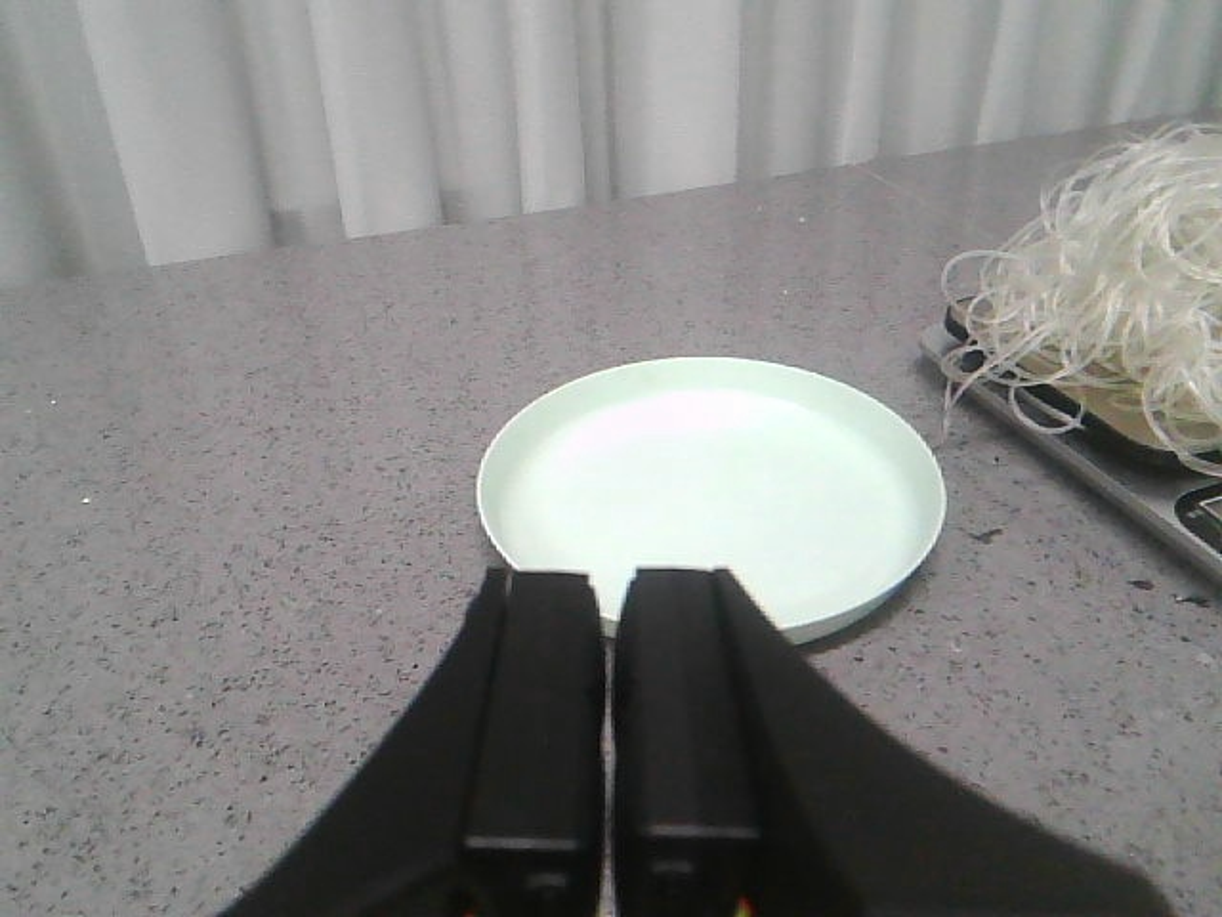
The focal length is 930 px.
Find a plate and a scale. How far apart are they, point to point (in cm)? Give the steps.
Plate: at (770, 472), depth ≈ 39.8 cm
Scale: at (1173, 501), depth ≈ 34.5 cm
Difference in the image plane ≈ 13.8 cm
Depth difference = 39.8 − 34.5 = 5.3 cm
Distance = √(difference in the image plane² + depth difference²) = √(13.8² + 5.3²) = 14.8 cm
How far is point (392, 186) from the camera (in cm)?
66.6
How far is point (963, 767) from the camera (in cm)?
27.8
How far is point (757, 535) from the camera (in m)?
0.36
